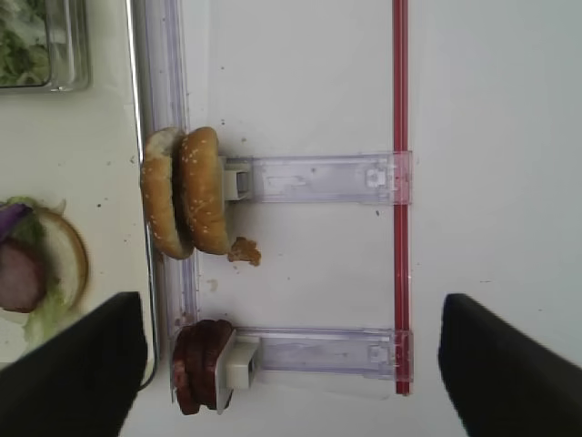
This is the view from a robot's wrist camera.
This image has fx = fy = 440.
The lateral correction needed for the meat patty at (23, 275) is to the left.
In this image, the depth of the meat patty at (23, 275) is roughly 33 cm.
